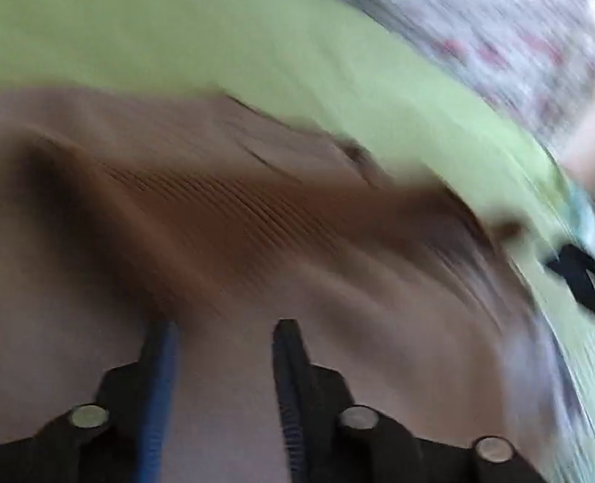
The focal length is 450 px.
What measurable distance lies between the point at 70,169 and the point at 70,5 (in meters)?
0.156

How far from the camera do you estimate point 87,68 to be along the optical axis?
0.756 ft

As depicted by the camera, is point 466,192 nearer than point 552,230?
Yes

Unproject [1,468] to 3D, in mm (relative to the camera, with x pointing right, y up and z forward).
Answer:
(-48, -40, 57)

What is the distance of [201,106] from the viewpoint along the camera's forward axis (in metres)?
0.267

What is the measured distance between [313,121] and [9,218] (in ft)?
0.881

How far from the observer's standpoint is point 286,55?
1.186 ft

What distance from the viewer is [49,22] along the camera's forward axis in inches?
8.65

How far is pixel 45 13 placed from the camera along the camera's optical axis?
21.9 centimetres

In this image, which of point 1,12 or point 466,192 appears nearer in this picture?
point 1,12

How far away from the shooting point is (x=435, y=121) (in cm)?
53.3

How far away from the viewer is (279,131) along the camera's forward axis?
302 mm

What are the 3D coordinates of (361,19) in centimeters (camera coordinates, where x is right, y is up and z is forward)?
(7.3, 22.5, 42.4)

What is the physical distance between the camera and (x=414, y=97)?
502 mm

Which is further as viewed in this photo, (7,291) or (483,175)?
(483,175)

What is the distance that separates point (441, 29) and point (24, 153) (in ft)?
1.592

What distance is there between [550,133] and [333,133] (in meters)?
0.702

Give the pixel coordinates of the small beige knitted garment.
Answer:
[56,309]
